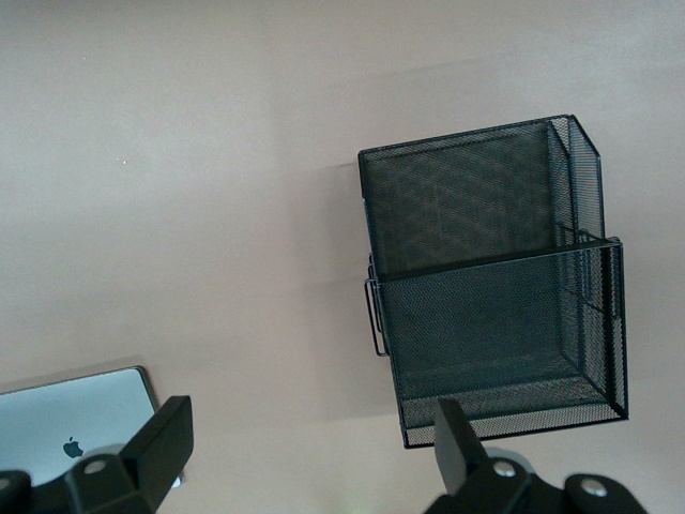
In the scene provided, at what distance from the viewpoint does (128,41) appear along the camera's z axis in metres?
0.526

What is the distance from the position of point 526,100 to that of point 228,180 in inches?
15.79

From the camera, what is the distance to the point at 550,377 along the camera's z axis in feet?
1.837

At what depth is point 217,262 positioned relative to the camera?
58.5cm

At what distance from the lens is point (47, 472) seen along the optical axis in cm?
65.8

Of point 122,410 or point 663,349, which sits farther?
point 122,410

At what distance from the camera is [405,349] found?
59.9cm

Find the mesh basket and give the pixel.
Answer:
(492,300)

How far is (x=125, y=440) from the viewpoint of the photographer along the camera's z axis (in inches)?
25.25

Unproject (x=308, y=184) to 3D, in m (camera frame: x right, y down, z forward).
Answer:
(-0.049, -0.099, 0.557)

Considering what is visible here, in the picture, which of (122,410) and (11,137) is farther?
(122,410)

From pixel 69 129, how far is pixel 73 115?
0.020 m

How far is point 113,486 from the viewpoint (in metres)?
0.099

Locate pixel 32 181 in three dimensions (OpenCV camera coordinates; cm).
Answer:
(-43.4, -10.7, 56.9)

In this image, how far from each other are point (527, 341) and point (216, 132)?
0.516m

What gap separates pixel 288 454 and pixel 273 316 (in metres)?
0.230

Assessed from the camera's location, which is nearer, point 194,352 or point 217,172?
point 217,172

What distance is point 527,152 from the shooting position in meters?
0.535
